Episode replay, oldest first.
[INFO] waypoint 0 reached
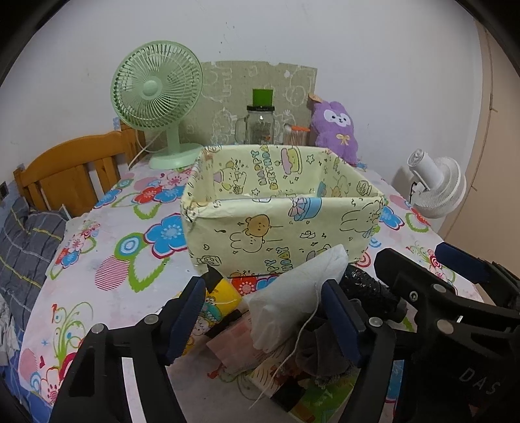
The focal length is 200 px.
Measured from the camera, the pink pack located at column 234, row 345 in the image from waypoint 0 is 13.7 cm away.
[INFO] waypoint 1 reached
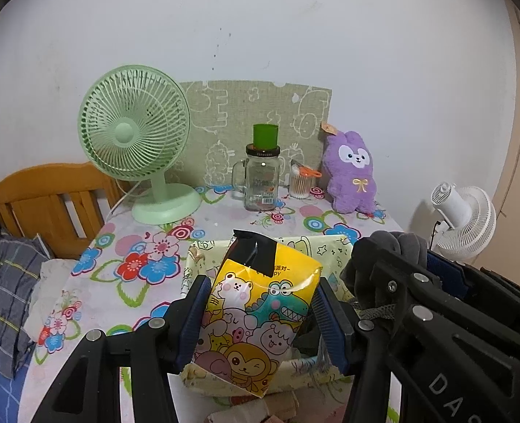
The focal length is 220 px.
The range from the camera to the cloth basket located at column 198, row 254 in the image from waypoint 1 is 24.2 cm.
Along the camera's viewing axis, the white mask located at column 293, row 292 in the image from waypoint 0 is 11.0 cm out.
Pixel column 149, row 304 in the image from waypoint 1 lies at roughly 27.3 cm from the camera.
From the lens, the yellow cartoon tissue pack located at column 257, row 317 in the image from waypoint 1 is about 9.1 cm away.
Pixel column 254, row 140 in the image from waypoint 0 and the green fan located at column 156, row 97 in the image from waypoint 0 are 26.0 cm apart.
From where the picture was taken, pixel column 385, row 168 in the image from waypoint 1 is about 62.6 cm away.
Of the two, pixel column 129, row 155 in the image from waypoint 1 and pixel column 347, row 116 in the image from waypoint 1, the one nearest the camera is pixel column 129, row 155 in the image from waypoint 1.
